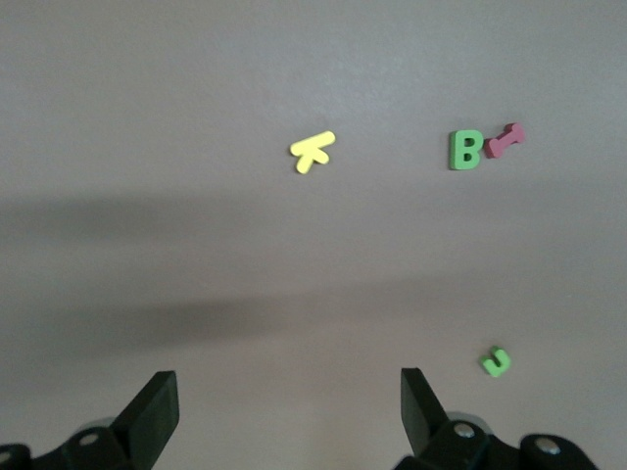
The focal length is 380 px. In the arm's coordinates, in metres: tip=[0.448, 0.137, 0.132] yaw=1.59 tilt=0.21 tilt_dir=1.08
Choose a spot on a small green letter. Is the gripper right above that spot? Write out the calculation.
Small green letter: at (497, 361)
Going straight down, the gripper lands at: (267, 274)
Offset right in the picture ≈ 0.217 m
Offset up in the picture ≈ -0.104 m
Picture right, in the arm's axes = (cos(yaw), sin(yaw)) = (cos(1.59), sin(1.59)) = (-0.019, 1.000)
Picture up, in the arm's axes = (-sin(yaw), cos(yaw)) = (-1.000, -0.019)
Move = offset right × picture right + offset up × picture up = 0.217 × (-0.019, 1.000) + (-0.104) × (-1.000, -0.019) = (0.100, 0.219) m
Goal = tip + move = (0.448, 0.137) + (0.100, 0.219) = (0.548, 0.356) m
Distance to move = √(0.100² + 0.219²) = 0.241 m
Lined up (within 0.02 m)? 0.241 ≥ 0.02, so no
